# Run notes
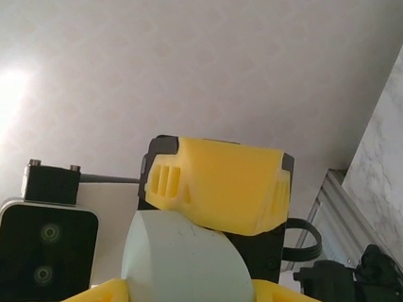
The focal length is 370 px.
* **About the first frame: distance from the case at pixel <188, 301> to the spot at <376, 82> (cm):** 72
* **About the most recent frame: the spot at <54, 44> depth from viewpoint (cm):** 61
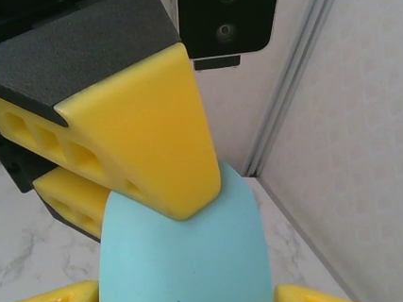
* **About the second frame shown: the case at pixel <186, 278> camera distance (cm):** 8
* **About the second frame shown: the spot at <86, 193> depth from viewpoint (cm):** 13
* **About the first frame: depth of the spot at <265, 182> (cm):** 10
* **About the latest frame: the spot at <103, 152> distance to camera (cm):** 8
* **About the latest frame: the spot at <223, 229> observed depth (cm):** 9
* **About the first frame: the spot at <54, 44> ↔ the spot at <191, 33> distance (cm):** 23
